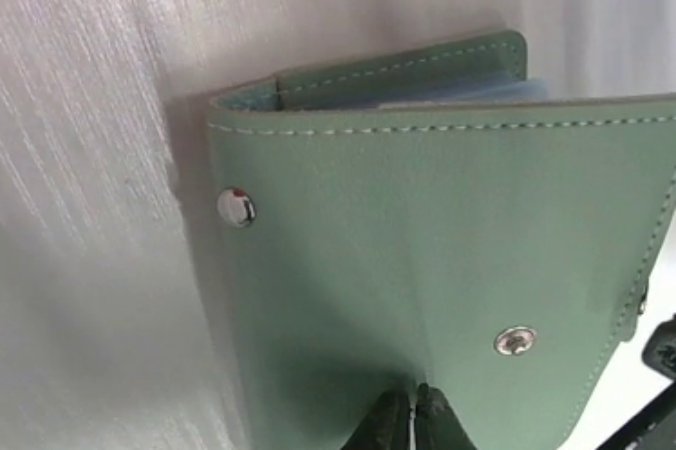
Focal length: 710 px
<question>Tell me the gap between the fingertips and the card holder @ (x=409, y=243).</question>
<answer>4.0 cm</answer>
